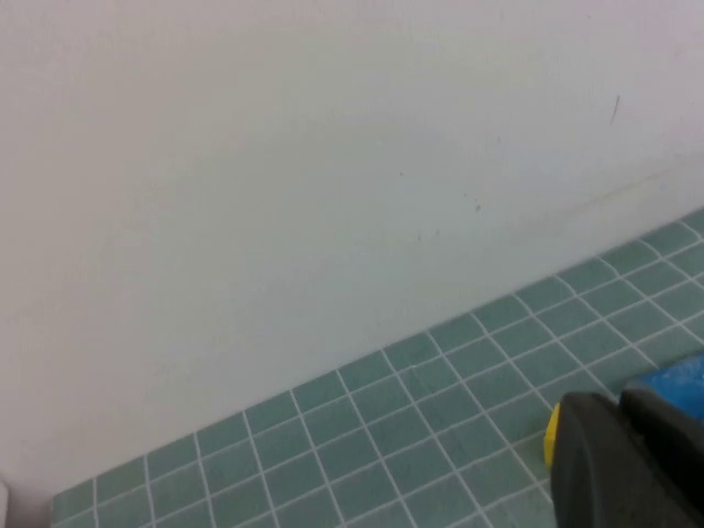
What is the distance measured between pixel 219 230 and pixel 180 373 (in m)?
0.156

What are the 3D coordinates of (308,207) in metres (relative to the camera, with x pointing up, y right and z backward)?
(0.057, -0.041, -0.589)

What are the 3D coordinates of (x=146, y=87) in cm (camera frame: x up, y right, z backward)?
(13.3, -14.9, -48.4)

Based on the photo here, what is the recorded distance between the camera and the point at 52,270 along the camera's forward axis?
1.753ft

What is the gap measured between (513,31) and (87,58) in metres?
0.341

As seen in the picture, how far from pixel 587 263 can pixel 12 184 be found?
573 millimetres

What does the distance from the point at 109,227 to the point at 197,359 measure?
16.3cm

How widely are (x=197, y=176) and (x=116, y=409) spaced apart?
24.6 cm

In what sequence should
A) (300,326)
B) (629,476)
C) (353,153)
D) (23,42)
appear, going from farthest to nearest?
(300,326)
(353,153)
(23,42)
(629,476)

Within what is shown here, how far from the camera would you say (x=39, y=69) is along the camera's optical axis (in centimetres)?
45.2

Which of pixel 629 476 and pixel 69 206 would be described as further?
pixel 69 206

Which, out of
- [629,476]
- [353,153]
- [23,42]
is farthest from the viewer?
[353,153]

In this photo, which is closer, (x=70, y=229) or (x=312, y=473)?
(x=70, y=229)

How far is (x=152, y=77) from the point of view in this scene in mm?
482

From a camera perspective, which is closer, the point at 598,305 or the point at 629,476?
the point at 629,476

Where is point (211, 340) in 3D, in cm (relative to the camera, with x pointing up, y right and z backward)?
(-6.4, -13.4, -62.9)

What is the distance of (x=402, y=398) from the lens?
650 mm

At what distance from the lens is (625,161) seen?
70.1 cm

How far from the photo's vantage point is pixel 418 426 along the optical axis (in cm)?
61.7

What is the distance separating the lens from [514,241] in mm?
703

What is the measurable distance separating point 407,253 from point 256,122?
0.685 feet

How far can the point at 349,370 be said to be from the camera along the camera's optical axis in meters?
0.700

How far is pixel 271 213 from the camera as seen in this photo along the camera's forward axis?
0.580m
